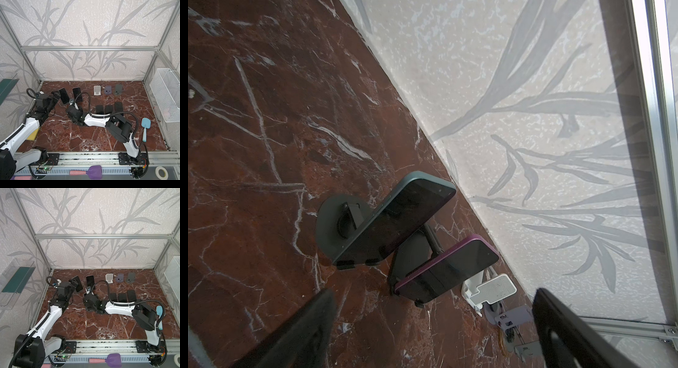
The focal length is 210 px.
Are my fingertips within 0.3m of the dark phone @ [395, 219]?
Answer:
yes
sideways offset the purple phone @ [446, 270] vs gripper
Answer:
0.020m to the right
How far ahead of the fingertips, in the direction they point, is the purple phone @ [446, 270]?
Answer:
0.142m
